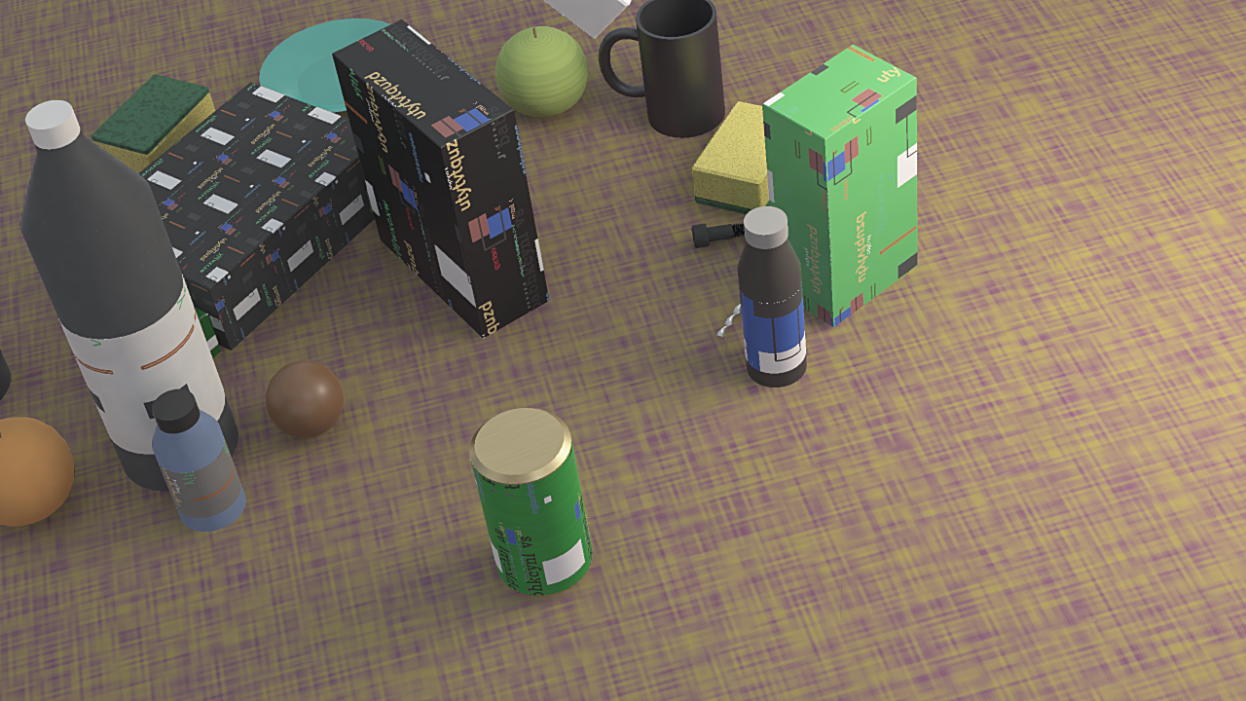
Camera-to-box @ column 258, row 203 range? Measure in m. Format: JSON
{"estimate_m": 1.54}
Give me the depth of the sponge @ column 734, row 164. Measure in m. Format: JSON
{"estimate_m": 1.56}
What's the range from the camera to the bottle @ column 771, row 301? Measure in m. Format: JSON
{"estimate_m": 1.37}
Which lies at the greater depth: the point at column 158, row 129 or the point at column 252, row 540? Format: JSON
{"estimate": "point at column 158, row 129"}
